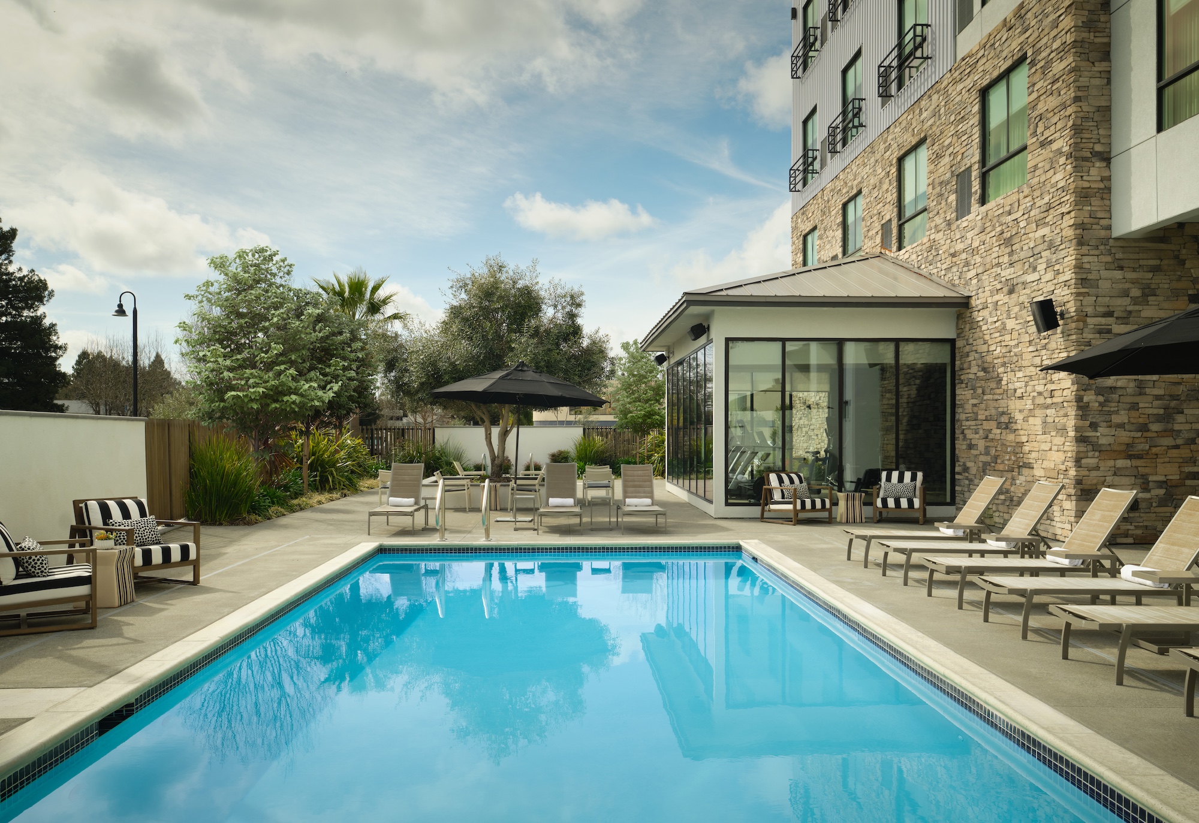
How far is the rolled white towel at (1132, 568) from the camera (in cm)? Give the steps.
Edges: (1120, 571), (1168, 583)
Physical span ≈ 35.0 cm
Span in the image = √((1168 − 1120)² + (583 − 571)²) = 49 px
Focal length ≈ 720 px
Distance from the camera = focal length × physical span / span in the image = 720 × 35.0 / 49 = 514.3 cm
